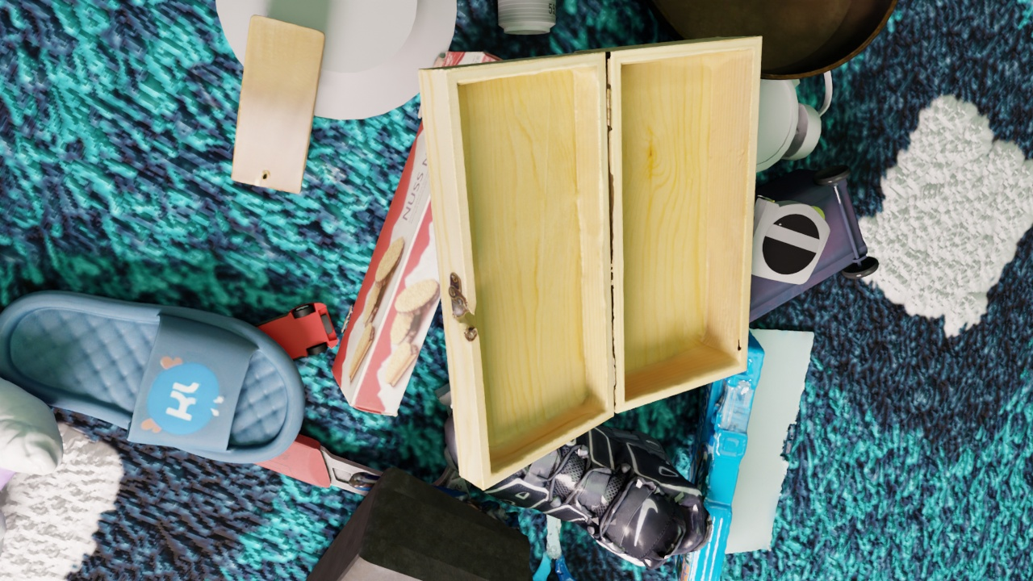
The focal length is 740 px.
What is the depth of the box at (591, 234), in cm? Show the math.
Opposite edges: (491, 62), (491, 485)
Actual size across the line of sight ≈ 27.8 cm
Size in the image = 485 - 62 = 423 px
Depth = focal length · actual size / size in the image = 740 · 27.8 / 423 = 48.6 cm
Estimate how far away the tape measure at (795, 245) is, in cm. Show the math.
Opposite edges: (790, 200), (790, 283)
Actual size across the line of sight ≈ 6.5 cm
Size in the image = 283 - 200 = 83 px
Depth = focal length · actual size / size in the image = 740 · 6.5 / 83 = 58.0 cm
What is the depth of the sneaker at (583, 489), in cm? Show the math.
Opposite edges: (484, 491), (709, 531)
Actual size across the line of sight ≈ 18.3 cm
Size in the image = √((709 - 484)² + (531 - 491)²) = 229 px
Depth = focal length · actual size / size in the image = 740 · 18.3 / 229 = 59.1 cm
